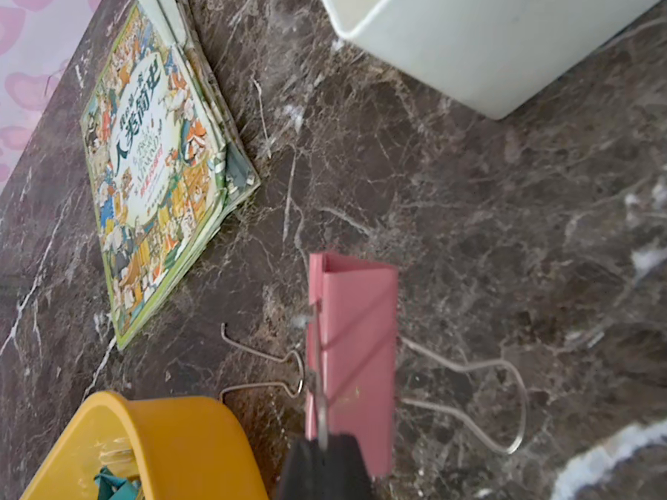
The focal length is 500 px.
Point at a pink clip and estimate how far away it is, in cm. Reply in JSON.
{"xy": [352, 344], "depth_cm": 9.2}
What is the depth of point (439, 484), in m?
0.189
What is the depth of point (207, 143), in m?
0.310
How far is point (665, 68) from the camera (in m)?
0.157
